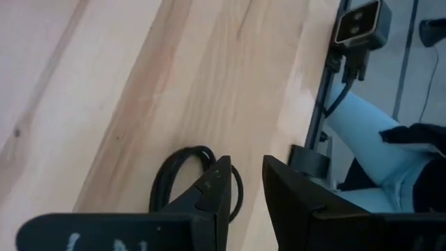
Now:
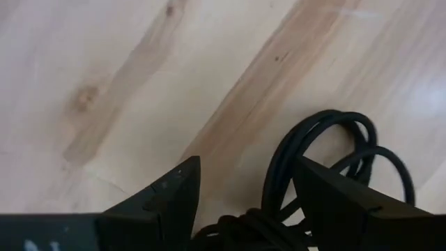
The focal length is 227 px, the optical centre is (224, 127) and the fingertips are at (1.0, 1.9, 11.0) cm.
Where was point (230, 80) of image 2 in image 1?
[86, 164]
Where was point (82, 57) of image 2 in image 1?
out of view
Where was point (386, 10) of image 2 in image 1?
[184, 87]
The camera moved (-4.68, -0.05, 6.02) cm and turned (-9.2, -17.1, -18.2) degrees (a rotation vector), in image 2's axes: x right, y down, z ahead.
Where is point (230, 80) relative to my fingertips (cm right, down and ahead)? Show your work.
Match in image 1: (86, 164)
Lens distortion: small
Corrected for the turn = (86, 164) rotated by (9.2, 17.1, 18.2) degrees = (167, 96)
Disparity in x = 167 − 230 = -63 px
Pixels from centre = 167 − 224 = -57 px
Depth = (focal length × move right − pixels from centre × move ahead) ÷ disparity = (227 × (-4.68) − (-57) × 6.02) ÷ (-63) = (-1062.36 − (-343.14)) ÷ (-63) = -719.22 ÷ (-63) = 11.4 cm
Right of the camera = (x − centre x) × depth ÷ focal length = (230 − 224) × 11.4 ÷ 227 = 0.3 cm
Down from the camera = (y − centre y) × depth ÷ focal length = (80 − 127) × 11.4 ÷ 227 = -2.4 cm
From the fingertips = (right, down, depth) − fingertips = (0.3, -2.4, 11.4) − (1.0, 1.9, 11.0) = (-0.7, -4.3, 0.4) cm
Would closing now pinch that exact spot? no
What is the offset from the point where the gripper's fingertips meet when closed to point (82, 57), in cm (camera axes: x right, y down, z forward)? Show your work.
Match in image 1: out of view, so can't triangulate
Depth ≈ 9.4 cm
Right of the camera = (x − centre x) × depth ÷ focal length = (82 − 224) × 9.4 ÷ 227 = -5.9 cm
Down from the camera = (y − centre y) × depth ÷ focal length = (57 − 127) × 9.4 ÷ 227 = -2.9 cm
From the fingertips = (right, down, depth) − fingertips = (-5.9, -2.9, 9.4) − (1.0, 1.9, 11.0) = (-6.9, -4.8, -1.6) cm
Would closing now pinch that exact spot? no
